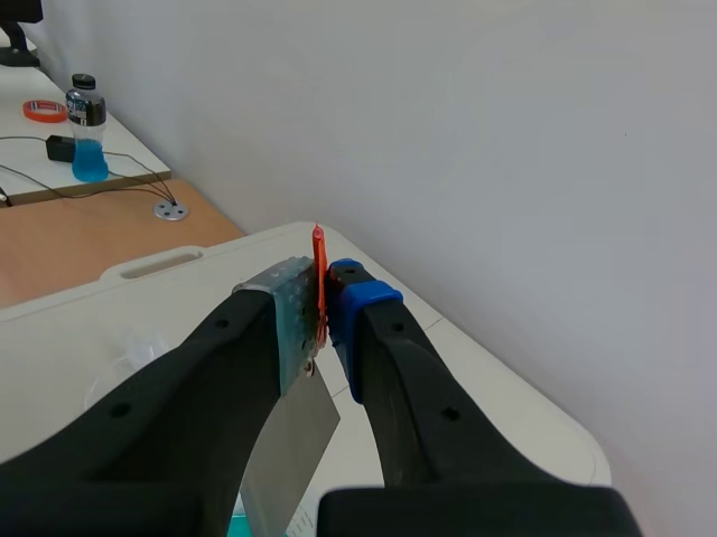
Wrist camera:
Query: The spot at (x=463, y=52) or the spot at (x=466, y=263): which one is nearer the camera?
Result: The spot at (x=463, y=52)
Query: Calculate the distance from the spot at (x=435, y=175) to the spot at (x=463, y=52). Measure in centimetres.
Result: 17.1 centimeters
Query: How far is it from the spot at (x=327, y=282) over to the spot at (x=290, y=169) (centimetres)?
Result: 76.0 centimeters
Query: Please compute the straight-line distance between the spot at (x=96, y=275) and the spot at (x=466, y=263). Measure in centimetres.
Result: 65.2 centimeters
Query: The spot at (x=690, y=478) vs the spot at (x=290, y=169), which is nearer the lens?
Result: The spot at (x=690, y=478)
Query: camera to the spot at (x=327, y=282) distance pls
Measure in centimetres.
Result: 12.7 centimeters
